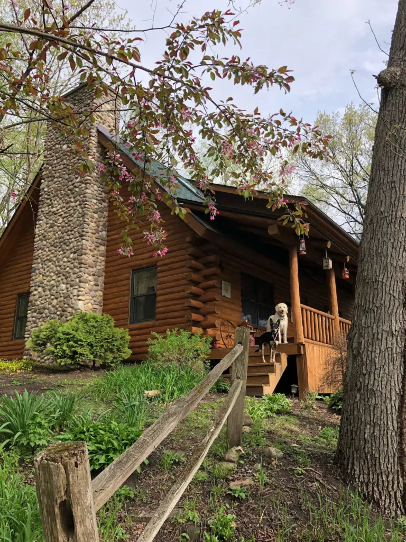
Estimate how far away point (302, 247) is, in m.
9.234
